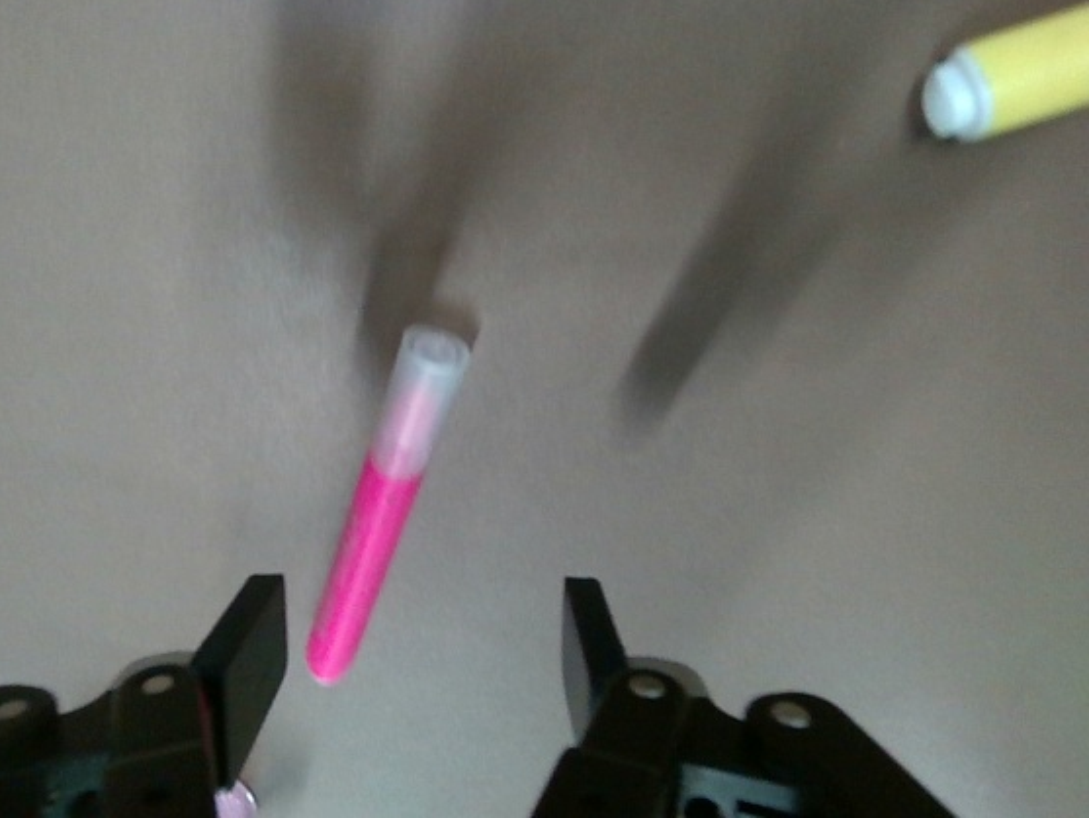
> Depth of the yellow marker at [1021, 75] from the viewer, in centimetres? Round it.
The yellow marker at [1021, 75] is at a depth of 12 cm.
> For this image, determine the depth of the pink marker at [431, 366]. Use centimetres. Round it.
The distance between the lens and the pink marker at [431, 366] is 17 cm.
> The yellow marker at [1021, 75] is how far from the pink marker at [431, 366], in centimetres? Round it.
The actual distance between the pink marker at [431, 366] and the yellow marker at [1021, 75] is close to 12 cm.
